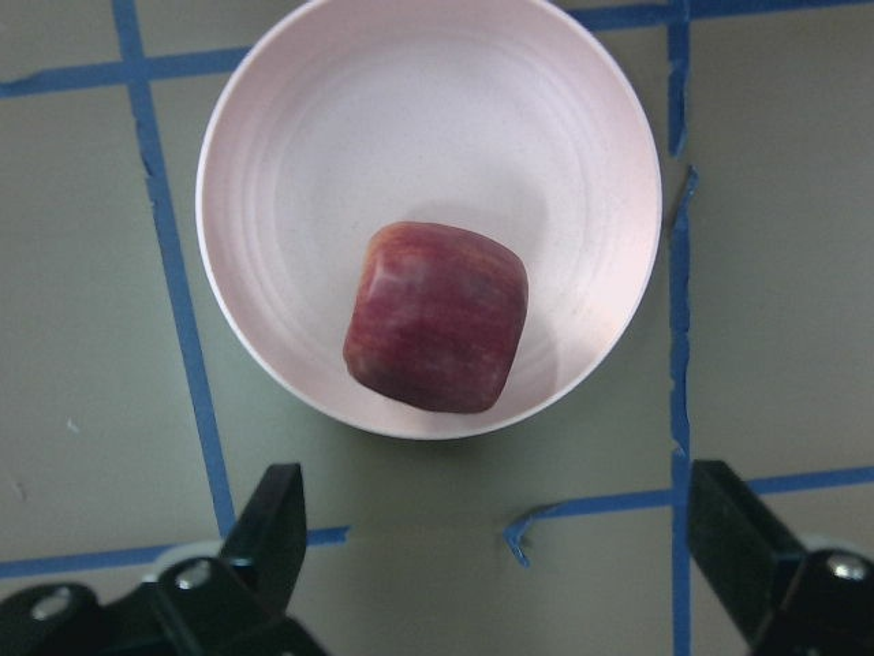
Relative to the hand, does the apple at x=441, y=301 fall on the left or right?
left
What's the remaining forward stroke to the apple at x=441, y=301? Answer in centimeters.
7.7
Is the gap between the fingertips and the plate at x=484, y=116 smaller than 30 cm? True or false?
True
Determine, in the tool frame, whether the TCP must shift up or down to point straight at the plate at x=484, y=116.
up
